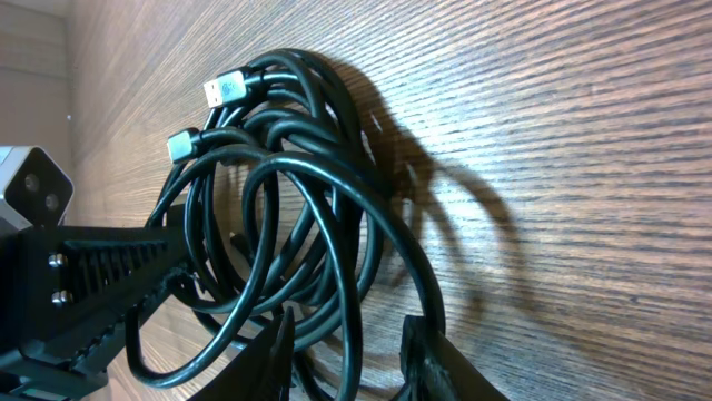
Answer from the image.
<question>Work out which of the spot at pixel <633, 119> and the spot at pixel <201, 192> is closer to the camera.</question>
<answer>the spot at pixel <633, 119></answer>
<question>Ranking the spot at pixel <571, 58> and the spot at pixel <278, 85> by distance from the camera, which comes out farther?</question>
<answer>the spot at pixel <278, 85></answer>
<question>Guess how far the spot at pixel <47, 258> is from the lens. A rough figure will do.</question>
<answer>approximately 16cm</answer>
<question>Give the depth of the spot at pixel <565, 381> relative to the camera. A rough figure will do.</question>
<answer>approximately 9cm</answer>
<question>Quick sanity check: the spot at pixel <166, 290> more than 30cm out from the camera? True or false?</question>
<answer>false</answer>
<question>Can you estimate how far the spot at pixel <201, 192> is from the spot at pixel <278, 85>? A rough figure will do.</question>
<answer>approximately 8cm</answer>
